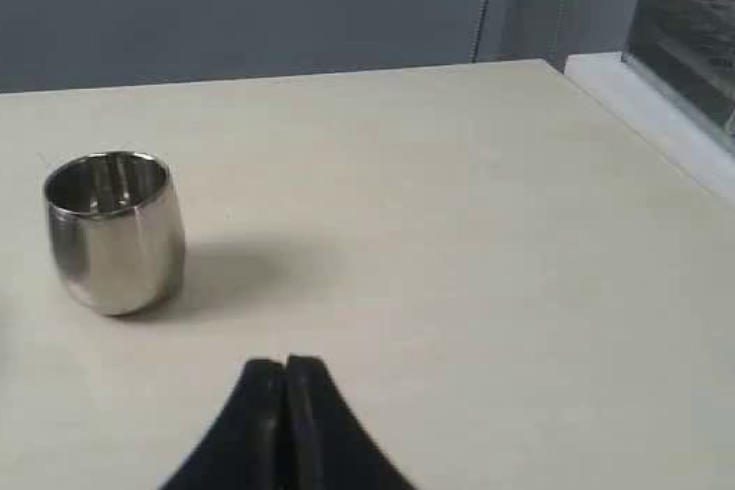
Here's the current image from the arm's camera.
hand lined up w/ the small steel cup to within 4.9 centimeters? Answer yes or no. No.
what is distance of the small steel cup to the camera Around 36.5 centimeters.
